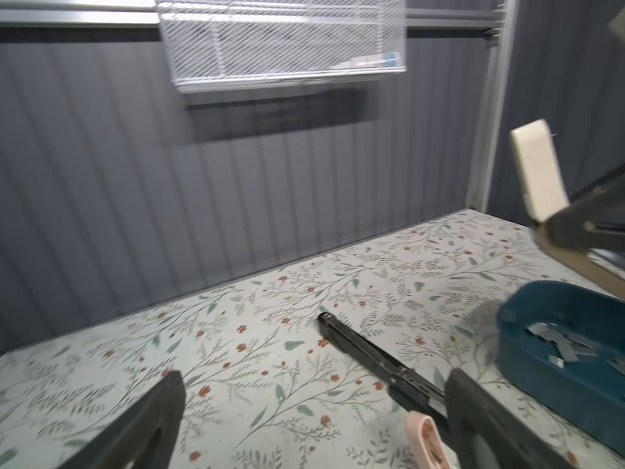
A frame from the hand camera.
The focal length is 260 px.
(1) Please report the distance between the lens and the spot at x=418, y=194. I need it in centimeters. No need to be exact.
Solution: Around 76 centimeters.
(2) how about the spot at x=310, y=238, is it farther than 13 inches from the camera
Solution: Yes
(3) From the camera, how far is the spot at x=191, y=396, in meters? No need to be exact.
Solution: Depth: 0.35 meters.
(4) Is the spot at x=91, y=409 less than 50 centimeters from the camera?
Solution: Yes
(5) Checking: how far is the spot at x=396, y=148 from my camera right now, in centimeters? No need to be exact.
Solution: About 68 centimeters.
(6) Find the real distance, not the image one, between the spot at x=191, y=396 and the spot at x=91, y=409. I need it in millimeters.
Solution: Close to 130 millimeters.
